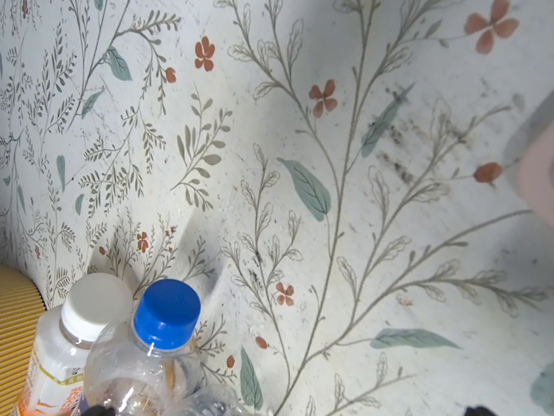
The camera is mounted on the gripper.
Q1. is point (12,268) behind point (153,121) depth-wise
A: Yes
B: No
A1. A: Yes

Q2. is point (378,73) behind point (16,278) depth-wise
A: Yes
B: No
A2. B: No

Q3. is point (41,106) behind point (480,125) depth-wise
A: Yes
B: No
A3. A: Yes

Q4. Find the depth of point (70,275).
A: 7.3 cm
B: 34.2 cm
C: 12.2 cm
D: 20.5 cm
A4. B: 34.2 cm

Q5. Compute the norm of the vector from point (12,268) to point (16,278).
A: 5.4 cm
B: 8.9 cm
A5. A: 5.4 cm

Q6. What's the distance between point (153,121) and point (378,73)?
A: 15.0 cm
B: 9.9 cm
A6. A: 15.0 cm

